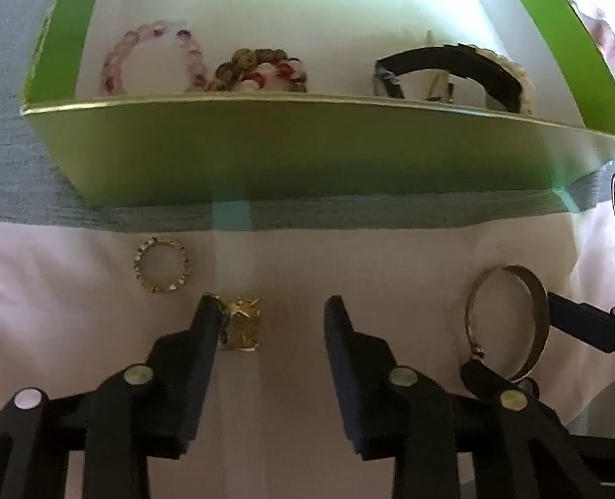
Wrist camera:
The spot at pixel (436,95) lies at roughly 7.0 inches from the camera.
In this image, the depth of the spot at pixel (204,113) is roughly 3.2 inches.
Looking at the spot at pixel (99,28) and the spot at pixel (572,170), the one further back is the spot at pixel (572,170).
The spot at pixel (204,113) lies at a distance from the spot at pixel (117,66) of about 3.9 inches.
